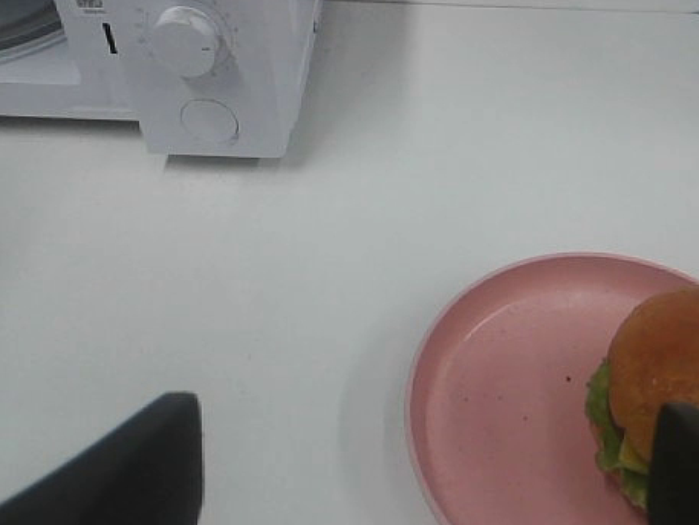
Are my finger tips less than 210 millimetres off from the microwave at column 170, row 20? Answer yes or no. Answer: no
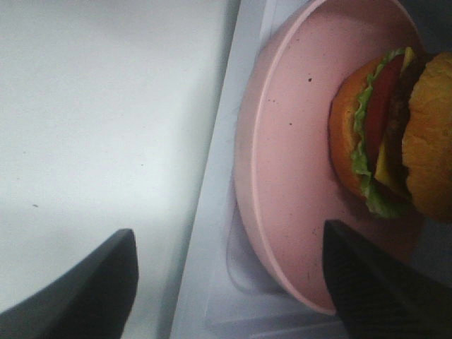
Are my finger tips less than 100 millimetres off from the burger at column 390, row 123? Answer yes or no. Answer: no
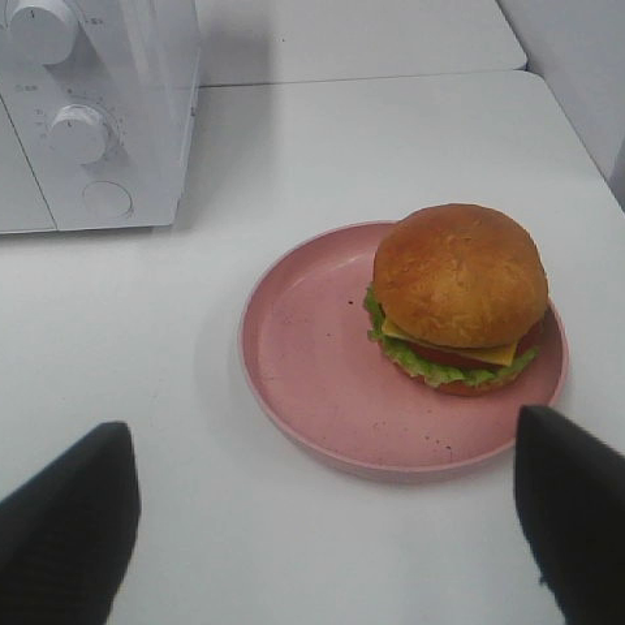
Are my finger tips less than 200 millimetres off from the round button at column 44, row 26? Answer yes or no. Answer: no
